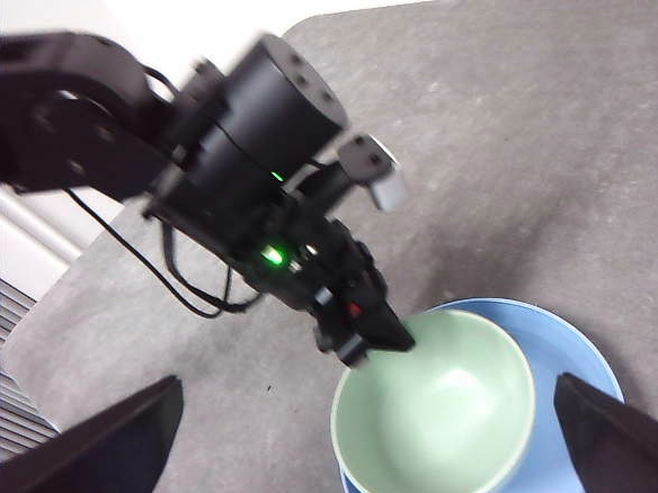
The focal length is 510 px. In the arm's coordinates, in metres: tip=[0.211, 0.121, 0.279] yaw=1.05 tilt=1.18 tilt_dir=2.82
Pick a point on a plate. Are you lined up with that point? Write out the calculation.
Plate: at (539, 325)
Where the gripper would land if lowered vertically: below the picture
Error right in the picture ≈ 0.029 m
Error up in the picture ≈ 0.168 m
Picture right, in the arm's axes = (cos(yaw), sin(yaw)) = (cos(1.05), sin(1.05)) = (0.498, 0.867)
Picture up, in the arm's axes = (-sin(yaw), cos(yaw)) = (-0.867, 0.498)
Move = error right × picture right + error up × picture up = 0.029 × (0.498, 0.867) + 0.168 × (-0.867, 0.498) = (-0.131, 0.109) m
Goal = tip + move = (0.211, 0.121) + (-0.131, 0.109) = (0.080, 0.230) m
Distance to move = √((-0.131)² + 0.109²) = 0.170 m
Lined up (within 0.02 m)? 0.170 ≥ 0.02, so no
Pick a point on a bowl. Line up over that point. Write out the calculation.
Bowl: at (434, 411)
Where the gripper would land if lowered vertically: below the picture
Error right in the picture ≈ -0.056 m
Error up in the picture ≈ 0.116 m
Picture right, in the arm's axes = (cos(yaw), sin(yaw)) = (cos(1.05), sin(1.05)) = (0.498, 0.867)
Picture up, in the arm's axes = (-sin(yaw), cos(yaw)) = (-0.867, 0.498)
Move = error right × picture right + error up × picture up = -0.056 × (0.498, 0.867) + 0.116 × (-0.867, 0.498) = (-0.128, 0.009) m
Goal = tip + move = (0.211, 0.121) + (-0.128, 0.009) = (0.083, 0.130) m
Distance to move = √((-0.128)² + 0.009²) = 0.128 m
Already lined up (within 0.02 m)? 0.128 ≥ 0.02, so no
